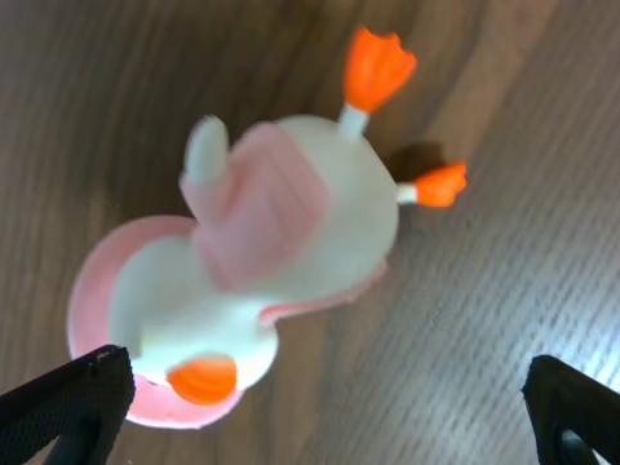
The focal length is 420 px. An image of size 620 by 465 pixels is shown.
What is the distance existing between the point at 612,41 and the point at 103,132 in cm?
17.3

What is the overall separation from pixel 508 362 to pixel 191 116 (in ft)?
0.466

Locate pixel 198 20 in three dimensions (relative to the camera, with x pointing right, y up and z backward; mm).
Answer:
(-38, 73, -144)

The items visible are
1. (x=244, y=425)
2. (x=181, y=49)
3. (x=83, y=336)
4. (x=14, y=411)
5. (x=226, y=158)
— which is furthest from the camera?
(x=244, y=425)

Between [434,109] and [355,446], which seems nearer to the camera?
[434,109]

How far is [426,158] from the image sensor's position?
138 millimetres

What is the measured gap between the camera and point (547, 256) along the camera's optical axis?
136mm

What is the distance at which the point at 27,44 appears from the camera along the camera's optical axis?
0.157m

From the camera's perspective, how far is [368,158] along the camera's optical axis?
110 millimetres

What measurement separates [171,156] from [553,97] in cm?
13.1

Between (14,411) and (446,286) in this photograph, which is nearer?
(14,411)

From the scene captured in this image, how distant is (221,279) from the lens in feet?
0.360

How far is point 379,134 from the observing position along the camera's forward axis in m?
0.140

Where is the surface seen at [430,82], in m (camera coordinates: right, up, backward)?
(0.039, 0.049, -0.134)

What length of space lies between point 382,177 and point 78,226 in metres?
0.124

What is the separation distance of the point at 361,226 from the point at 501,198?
5.9 cm

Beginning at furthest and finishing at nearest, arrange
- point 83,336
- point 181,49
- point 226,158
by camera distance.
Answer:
1. point 181,49
2. point 83,336
3. point 226,158

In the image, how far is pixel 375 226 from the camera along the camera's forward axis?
0.109 meters

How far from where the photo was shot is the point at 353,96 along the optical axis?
0.103 m

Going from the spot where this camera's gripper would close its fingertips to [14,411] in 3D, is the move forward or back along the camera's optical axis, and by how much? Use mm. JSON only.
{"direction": "back", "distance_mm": 26}

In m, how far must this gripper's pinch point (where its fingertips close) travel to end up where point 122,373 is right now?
0.047

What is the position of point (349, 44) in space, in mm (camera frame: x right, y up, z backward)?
(13, 62, -137)

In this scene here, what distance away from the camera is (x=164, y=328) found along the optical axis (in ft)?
0.367

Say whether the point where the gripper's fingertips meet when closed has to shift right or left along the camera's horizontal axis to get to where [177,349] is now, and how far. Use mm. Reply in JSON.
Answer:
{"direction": "left", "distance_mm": 38}

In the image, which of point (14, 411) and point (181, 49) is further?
point (181, 49)

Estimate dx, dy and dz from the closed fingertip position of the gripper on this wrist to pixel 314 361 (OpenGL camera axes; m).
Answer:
(-0.002, -0.014, -0.064)

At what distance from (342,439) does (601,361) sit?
0.097m
